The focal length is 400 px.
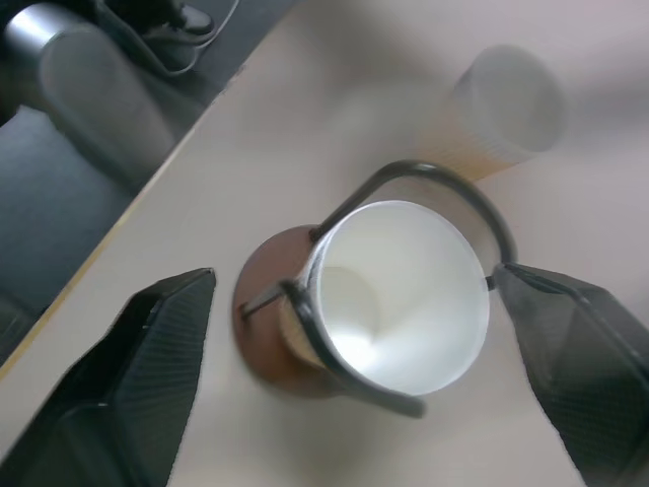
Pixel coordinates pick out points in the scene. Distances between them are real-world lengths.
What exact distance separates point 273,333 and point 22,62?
296mm

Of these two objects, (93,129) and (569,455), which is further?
(93,129)

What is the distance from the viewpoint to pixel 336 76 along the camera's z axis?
11.76 inches

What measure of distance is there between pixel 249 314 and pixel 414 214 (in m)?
0.11

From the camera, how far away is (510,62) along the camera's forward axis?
24.6cm

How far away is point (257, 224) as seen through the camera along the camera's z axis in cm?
25.3

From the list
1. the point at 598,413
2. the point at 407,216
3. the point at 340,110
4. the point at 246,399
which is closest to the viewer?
the point at 598,413

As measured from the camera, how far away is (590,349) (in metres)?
0.07

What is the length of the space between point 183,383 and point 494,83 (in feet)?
0.79

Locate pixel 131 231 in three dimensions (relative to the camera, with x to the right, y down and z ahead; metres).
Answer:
(-0.110, -0.009, 0.230)

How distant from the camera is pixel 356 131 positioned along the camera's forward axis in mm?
292

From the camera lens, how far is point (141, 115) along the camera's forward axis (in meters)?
0.38

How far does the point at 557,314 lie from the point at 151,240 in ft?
0.70

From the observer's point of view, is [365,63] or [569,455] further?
[365,63]

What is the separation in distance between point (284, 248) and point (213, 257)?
0.140 ft

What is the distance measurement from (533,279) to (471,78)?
18.3cm

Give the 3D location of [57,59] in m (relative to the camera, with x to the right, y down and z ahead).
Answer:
(-0.209, -0.148, 0.310)

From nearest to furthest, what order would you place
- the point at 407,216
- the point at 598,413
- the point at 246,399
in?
the point at 598,413, the point at 407,216, the point at 246,399

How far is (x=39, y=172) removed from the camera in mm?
936

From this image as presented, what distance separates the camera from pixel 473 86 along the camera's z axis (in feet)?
0.75

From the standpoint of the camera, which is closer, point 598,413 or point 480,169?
point 598,413

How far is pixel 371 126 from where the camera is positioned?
0.30 m

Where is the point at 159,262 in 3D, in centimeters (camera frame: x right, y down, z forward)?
(-9.4, 0.9, 23.1)
